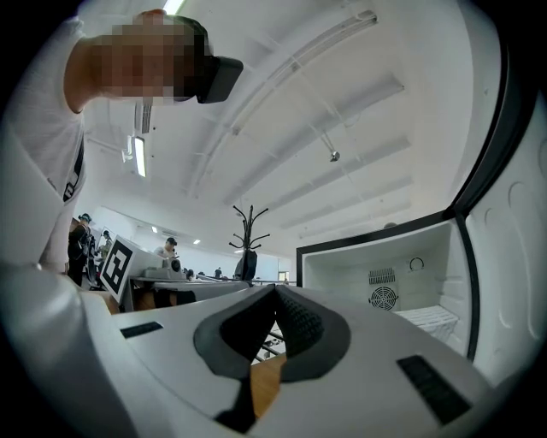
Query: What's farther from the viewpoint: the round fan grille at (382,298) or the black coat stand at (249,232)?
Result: The black coat stand
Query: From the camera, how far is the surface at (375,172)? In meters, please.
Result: 3.127 meters
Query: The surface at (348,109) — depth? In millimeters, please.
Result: 1921 millimeters
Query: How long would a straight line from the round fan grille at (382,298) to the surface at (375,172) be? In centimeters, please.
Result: 417.1 centimeters
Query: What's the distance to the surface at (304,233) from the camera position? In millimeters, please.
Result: 6380 millimeters
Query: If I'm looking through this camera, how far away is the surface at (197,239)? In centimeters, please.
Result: 523.8 centimeters
